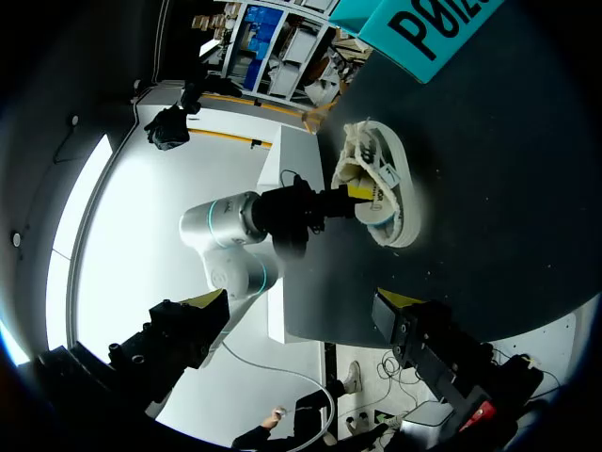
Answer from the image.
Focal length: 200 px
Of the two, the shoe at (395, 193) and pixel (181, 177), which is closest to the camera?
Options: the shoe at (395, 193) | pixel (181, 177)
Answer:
the shoe at (395, 193)
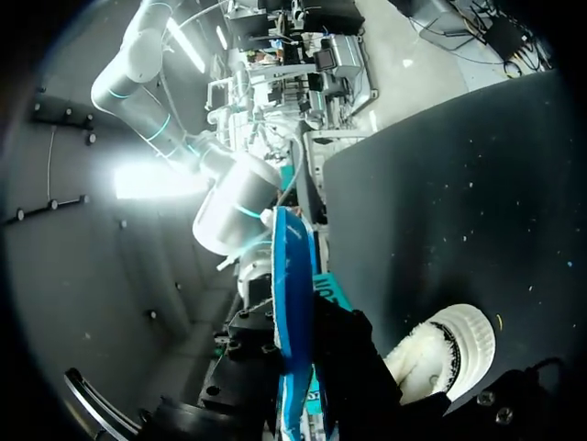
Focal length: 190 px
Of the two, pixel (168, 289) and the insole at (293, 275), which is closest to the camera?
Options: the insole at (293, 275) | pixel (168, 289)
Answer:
the insole at (293, 275)
